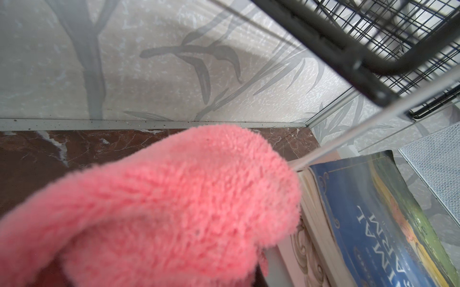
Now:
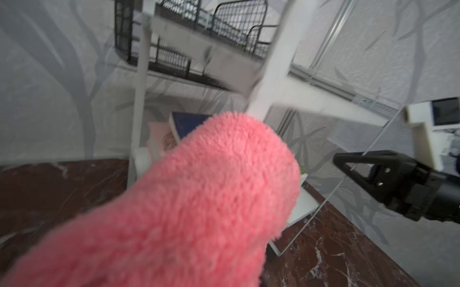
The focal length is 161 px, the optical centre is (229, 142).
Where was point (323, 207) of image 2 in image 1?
hidden
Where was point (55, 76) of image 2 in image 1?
out of view
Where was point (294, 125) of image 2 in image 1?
[349, 109]
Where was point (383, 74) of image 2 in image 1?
out of view
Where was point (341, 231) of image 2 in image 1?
hidden
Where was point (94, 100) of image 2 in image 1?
[103, 32]
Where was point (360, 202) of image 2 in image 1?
hidden
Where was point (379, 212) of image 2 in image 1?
hidden
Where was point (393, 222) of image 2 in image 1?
hidden
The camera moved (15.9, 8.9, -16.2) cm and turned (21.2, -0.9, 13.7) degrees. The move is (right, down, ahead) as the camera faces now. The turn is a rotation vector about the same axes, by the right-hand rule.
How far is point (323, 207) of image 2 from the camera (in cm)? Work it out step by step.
Same point in image 1: hidden, so can't triangulate
Depth ≈ 62.5 cm
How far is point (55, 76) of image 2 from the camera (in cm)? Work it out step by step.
Same point in image 1: out of view, so can't triangulate
Depth ≈ 33.8 cm
